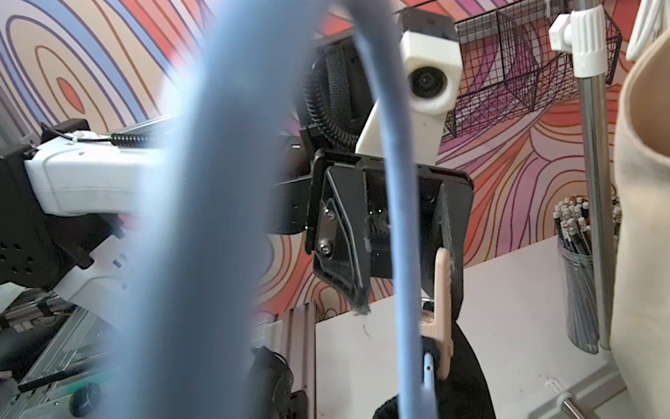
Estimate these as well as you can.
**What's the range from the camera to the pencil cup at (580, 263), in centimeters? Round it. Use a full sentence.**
The z-distance from the camera to the pencil cup at (580, 263) is 50 centimeters.

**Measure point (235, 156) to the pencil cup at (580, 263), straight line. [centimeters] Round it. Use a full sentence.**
The straight-line distance between point (235, 156) and the pencil cup at (580, 263) is 56 centimeters.

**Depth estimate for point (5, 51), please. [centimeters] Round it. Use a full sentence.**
Point (5, 51) is at a depth of 69 centimeters.

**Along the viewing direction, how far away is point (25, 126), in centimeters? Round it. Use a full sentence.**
The camera is separated from point (25, 126) by 73 centimeters.

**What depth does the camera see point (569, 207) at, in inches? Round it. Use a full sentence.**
The camera is separated from point (569, 207) by 20 inches.

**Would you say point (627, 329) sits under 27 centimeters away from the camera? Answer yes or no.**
Yes.

